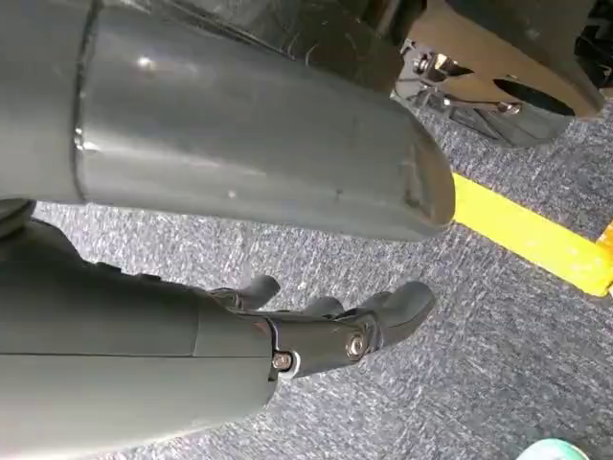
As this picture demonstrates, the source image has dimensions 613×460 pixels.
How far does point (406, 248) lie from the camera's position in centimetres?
64.8

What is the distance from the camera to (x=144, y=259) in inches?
37.33

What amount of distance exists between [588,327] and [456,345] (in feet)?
0.583

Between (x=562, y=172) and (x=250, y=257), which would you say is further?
(x=250, y=257)

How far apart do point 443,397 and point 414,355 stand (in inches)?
3.06

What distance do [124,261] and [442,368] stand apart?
0.739 meters

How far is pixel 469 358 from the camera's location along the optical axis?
61.5cm

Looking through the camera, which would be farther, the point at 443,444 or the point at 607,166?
the point at 443,444

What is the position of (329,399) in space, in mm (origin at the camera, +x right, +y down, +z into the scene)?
(43, 306, 745)

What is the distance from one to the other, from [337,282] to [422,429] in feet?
0.907

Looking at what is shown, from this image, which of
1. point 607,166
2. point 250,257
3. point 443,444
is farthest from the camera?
point 250,257

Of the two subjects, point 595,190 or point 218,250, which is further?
point 218,250

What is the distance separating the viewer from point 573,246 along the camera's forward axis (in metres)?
0.533

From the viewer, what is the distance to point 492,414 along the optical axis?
605 mm

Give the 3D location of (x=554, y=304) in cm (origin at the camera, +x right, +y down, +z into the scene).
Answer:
(33.8, 10.2, 55.1)

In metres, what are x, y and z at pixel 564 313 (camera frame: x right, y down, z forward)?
(0.350, 0.114, 0.546)

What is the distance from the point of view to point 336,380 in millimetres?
734

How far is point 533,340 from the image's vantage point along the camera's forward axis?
1.863 feet

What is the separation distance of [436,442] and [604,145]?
501 mm

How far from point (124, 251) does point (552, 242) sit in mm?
871

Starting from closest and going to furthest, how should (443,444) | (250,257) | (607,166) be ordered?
(607,166) → (443,444) → (250,257)

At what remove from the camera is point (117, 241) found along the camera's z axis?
3.242ft

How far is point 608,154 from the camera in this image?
1.658ft
